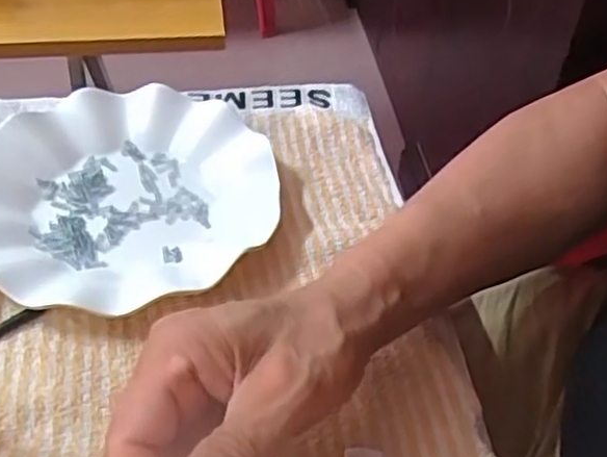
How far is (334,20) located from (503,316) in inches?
49.10

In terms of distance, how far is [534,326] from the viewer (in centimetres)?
44.7

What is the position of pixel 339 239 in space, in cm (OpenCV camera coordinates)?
(2.1, 0.7, 42.1)

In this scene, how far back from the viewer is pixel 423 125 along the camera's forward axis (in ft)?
4.13

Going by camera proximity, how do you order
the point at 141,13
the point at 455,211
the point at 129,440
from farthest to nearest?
1. the point at 141,13
2. the point at 455,211
3. the point at 129,440

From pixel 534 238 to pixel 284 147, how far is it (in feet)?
0.60

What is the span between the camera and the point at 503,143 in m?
0.38

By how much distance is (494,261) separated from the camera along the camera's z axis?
1.196ft

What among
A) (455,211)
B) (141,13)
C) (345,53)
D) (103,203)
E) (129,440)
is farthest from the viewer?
(345,53)

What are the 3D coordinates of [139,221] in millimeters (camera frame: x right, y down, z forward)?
(-98, -4, 424)

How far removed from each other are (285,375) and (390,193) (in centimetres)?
22.3

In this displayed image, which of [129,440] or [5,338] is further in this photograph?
[5,338]

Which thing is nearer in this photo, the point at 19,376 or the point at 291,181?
the point at 19,376

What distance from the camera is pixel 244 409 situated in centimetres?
24.9

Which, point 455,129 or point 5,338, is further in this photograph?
point 455,129

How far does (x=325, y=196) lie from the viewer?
0.45 m

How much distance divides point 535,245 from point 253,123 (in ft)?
0.71

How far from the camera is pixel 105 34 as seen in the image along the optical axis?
58.5 centimetres

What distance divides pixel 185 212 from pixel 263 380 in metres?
0.20

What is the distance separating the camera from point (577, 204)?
37.9 cm

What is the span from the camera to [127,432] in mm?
245

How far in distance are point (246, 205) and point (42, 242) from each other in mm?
119

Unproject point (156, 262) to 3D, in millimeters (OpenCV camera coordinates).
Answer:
(-84, 20, 401)
